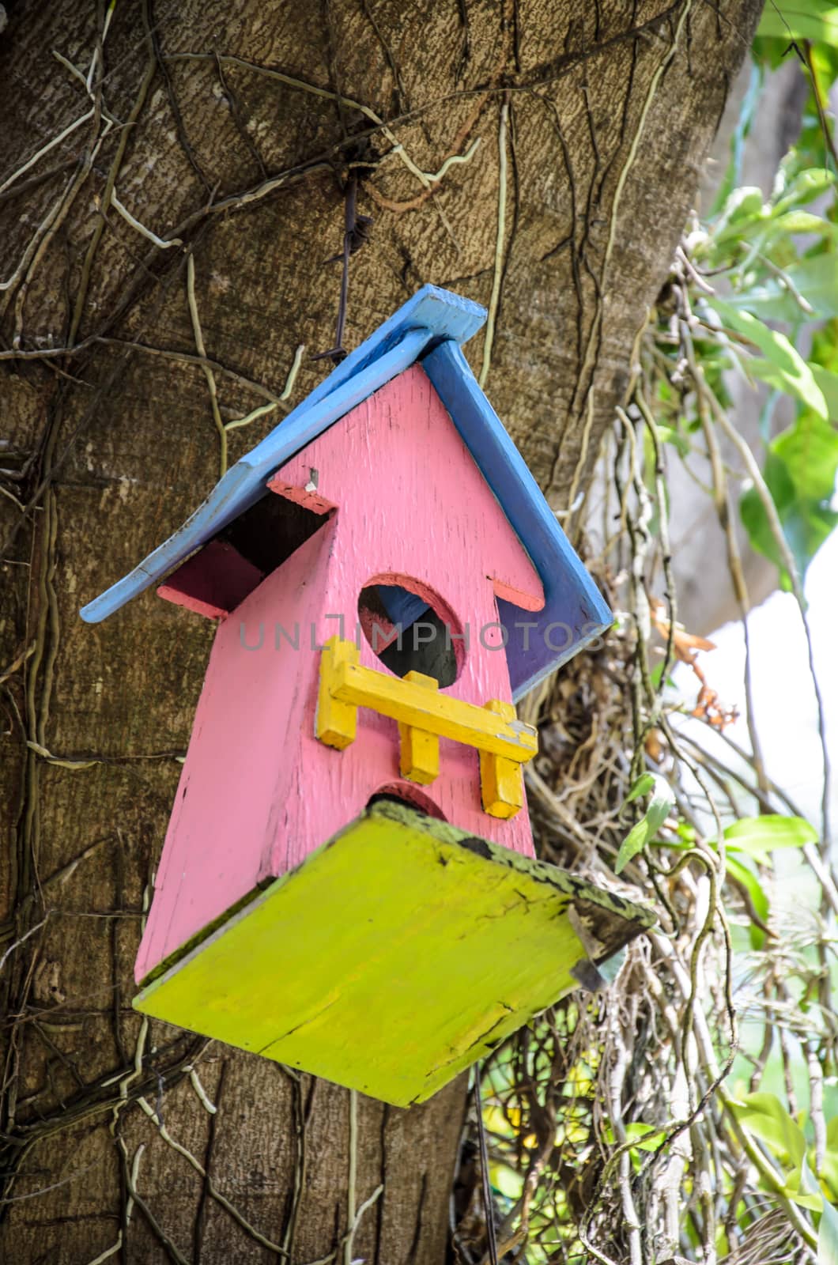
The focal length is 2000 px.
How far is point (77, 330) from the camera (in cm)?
64.6
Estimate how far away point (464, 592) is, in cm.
56.6
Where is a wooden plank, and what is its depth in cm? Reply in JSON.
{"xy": [393, 955], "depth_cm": 50.9}
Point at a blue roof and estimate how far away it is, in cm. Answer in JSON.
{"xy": [484, 442], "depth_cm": 59.2}
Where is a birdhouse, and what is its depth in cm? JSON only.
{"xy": [374, 735], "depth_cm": 51.4}
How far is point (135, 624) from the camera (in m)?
0.65
